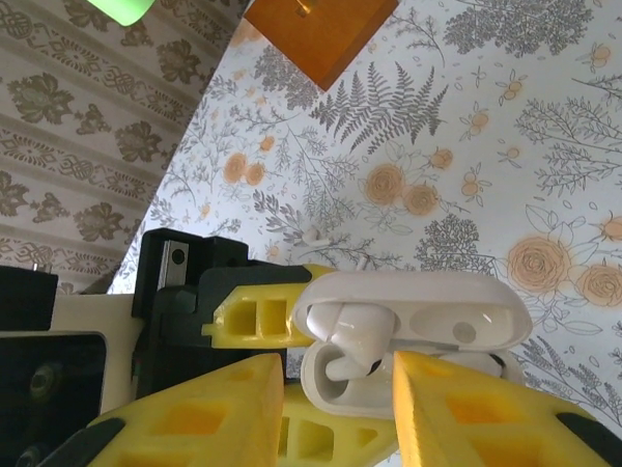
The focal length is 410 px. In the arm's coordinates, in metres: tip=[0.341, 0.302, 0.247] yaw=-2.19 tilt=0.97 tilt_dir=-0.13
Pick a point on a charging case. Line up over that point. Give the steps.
Charging case: pixel (461, 317)
Going straight down, the gripper lands at: (363, 372)
Error right in the picture ≈ 0.023 m
Error up in the picture ≈ 0.012 m
Picture right, in the arm's axes = (cos(yaw), sin(yaw)) = (cos(-2.19), sin(-2.19)) = (-0.580, -0.814)
Picture up, in the arm's axes = (-sin(yaw), cos(yaw)) = (0.814, -0.580)
Move = error right × picture right + error up × picture up = 0.023 × (-0.580, -0.814) + 0.012 × (0.814, -0.580) = (-0.004, -0.026) m
Target = tip + move = (0.341, 0.302) + (-0.004, -0.026) = (0.337, 0.276) m
Length of the move = √((-0.004)² + (-0.026)²) = 0.026 m
Already lined up (within 0.02 m)? 0.026 ≥ 0.02, so no
